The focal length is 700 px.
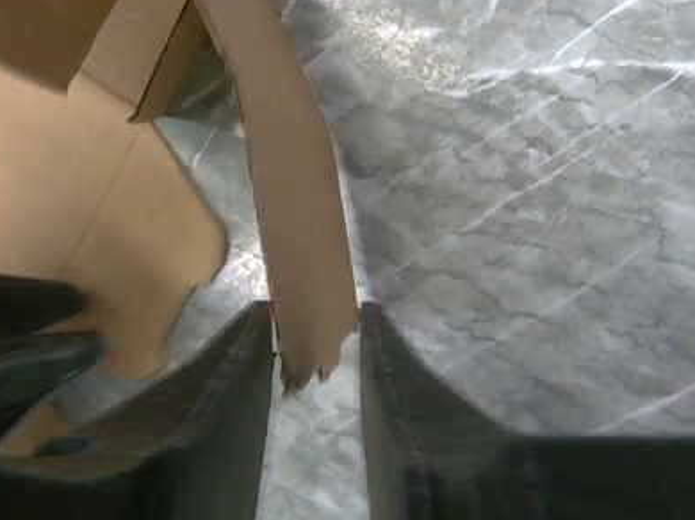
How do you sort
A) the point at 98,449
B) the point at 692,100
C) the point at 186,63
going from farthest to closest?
1. the point at 186,63
2. the point at 692,100
3. the point at 98,449

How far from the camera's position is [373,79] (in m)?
0.216

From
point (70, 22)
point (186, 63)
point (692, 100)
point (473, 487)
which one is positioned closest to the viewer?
point (473, 487)

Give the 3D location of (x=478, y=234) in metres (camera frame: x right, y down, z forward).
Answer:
(0.040, -0.008, 0.215)

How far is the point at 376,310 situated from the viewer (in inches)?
5.54

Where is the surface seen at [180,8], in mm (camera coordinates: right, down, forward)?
(-55, -83, 226)

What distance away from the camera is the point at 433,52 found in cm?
21.1

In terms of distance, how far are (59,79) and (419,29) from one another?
107 mm

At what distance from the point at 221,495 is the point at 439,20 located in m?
0.164

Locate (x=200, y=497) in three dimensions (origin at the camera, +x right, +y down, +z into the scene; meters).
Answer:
(-0.016, 0.025, 0.076)

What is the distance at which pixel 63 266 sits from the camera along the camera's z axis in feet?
0.805

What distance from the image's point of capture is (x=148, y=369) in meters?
0.239

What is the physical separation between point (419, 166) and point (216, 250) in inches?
2.85

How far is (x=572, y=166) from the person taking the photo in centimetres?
20.7

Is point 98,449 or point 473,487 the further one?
point 98,449

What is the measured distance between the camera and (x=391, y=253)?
0.221 meters

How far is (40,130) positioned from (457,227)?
0.485ft

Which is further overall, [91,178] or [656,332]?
[91,178]

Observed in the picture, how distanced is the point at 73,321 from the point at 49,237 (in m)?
0.031

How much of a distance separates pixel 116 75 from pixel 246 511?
0.171 meters

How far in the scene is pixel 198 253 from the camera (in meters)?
0.233

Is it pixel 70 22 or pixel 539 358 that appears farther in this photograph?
pixel 539 358

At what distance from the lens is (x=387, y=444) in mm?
80
